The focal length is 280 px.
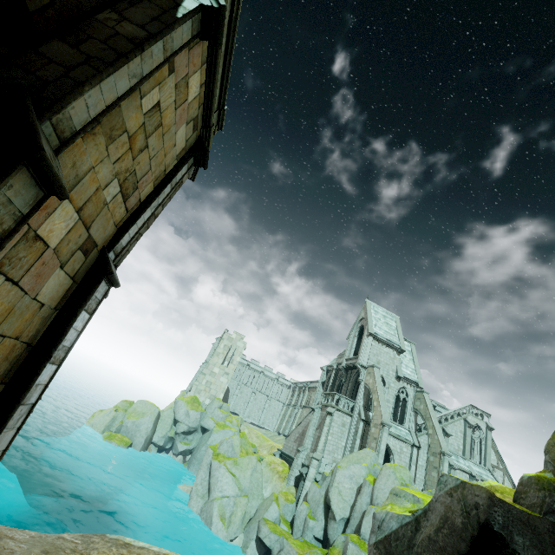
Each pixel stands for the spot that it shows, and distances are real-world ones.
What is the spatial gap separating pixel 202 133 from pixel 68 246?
18.0ft

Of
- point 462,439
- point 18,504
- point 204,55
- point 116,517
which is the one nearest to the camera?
point 204,55

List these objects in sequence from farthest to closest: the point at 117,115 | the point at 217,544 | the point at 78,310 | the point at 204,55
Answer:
the point at 217,544 > the point at 204,55 > the point at 78,310 > the point at 117,115

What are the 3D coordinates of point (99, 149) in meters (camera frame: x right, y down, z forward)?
(-3.14, -2.26, 4.89)

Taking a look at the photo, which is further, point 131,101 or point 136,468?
point 136,468

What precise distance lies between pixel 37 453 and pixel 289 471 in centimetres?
3201

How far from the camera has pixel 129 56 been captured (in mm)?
4234

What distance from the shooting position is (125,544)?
858 cm

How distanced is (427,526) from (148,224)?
10.6 m

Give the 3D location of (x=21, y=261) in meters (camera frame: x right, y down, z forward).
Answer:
(-3.94, -0.25, 4.26)

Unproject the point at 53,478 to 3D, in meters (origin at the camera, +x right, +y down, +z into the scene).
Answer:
(-25.33, 22.69, 31.36)

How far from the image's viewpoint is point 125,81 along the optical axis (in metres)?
4.44

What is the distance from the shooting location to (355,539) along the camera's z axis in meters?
18.2

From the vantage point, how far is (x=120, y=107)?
4.88 metres

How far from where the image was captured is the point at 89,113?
4094 mm

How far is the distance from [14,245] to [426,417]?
3685 cm

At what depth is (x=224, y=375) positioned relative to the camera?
4956 centimetres

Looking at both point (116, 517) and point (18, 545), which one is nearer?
point (18, 545)

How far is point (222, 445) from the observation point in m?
29.4

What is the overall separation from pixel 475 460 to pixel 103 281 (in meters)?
48.8

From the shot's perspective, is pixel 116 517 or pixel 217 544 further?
pixel 116 517

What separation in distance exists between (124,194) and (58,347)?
3.53 metres

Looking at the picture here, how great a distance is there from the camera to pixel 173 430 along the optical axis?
42.3 meters
